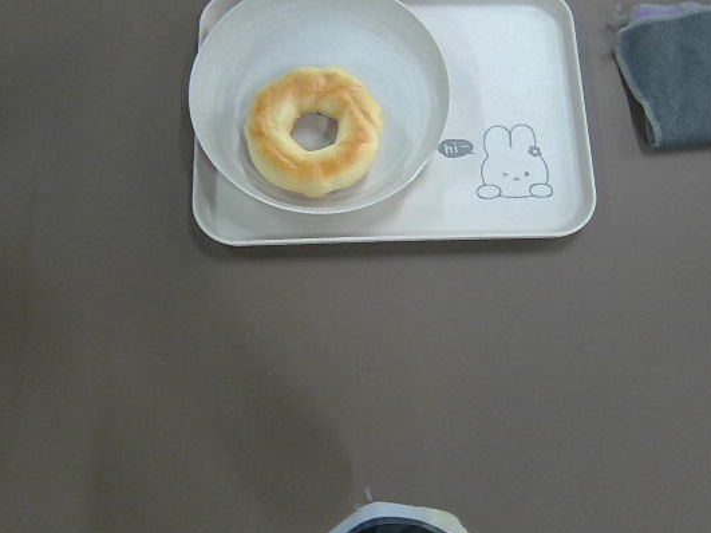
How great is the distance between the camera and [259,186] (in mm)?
474

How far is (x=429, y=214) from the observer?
48.1 centimetres

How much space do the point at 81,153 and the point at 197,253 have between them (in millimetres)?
124

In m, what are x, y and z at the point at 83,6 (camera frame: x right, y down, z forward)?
(-0.225, -0.216, 0.522)

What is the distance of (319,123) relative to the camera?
49.2 centimetres

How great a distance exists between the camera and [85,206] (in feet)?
1.565

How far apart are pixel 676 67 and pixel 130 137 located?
0.446 m

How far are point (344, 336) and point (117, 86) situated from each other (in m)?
0.272

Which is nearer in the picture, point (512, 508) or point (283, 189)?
point (512, 508)

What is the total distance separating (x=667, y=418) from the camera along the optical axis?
0.449m

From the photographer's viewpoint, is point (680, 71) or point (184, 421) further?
point (680, 71)

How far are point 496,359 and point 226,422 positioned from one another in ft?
0.655

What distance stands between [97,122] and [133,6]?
0.356ft

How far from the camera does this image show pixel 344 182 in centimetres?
46.2

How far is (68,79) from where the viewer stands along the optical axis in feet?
1.655

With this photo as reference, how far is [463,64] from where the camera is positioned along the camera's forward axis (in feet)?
1.696

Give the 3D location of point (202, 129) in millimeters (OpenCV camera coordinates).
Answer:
(-115, -103, 474)

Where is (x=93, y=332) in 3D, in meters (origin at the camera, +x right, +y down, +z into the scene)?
(-0.190, 0.048, 0.453)

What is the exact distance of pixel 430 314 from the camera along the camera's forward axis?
464 mm

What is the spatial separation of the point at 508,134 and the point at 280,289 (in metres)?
0.220
